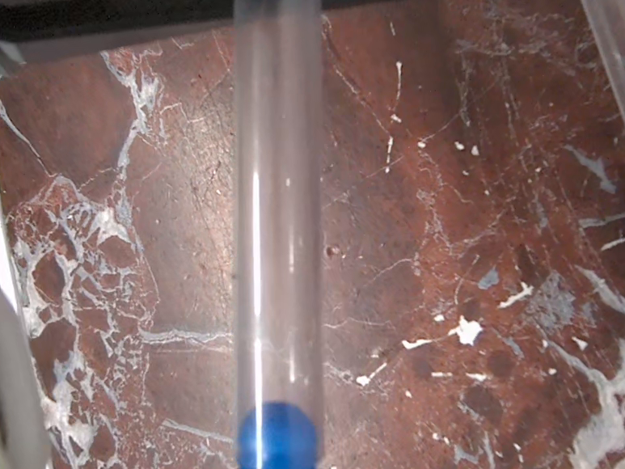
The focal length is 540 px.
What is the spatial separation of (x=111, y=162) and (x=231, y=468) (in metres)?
0.150

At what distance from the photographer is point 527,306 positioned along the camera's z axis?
214 mm

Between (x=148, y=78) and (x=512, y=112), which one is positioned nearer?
(x=512, y=112)

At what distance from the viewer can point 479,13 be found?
217 mm

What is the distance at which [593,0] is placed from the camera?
198mm

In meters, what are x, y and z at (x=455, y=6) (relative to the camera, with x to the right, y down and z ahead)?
(0.057, -0.086, 0.220)

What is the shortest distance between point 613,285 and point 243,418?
165 mm

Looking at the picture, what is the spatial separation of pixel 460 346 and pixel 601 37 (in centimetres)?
11.7

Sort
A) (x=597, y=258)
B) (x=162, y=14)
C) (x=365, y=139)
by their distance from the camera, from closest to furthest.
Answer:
1. (x=162, y=14)
2. (x=597, y=258)
3. (x=365, y=139)

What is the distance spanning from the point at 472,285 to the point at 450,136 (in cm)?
5.6

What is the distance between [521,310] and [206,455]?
5.94 inches

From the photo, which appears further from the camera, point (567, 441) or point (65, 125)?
point (65, 125)

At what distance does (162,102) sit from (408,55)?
119 mm

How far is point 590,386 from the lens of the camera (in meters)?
0.208

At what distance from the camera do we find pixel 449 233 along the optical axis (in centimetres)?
22.2

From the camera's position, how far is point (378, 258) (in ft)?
0.756

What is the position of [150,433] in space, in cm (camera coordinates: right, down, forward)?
(-7.9, 8.9, 26.4)

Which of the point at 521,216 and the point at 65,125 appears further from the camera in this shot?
the point at 65,125

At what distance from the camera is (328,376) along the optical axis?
0.237 metres

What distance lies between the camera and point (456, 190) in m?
0.221

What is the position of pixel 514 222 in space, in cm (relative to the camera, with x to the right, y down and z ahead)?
(7.6, -0.5, 21.5)

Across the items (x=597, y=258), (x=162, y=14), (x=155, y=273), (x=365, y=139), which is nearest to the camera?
(x=162, y=14)

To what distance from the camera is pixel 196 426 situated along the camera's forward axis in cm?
25.7
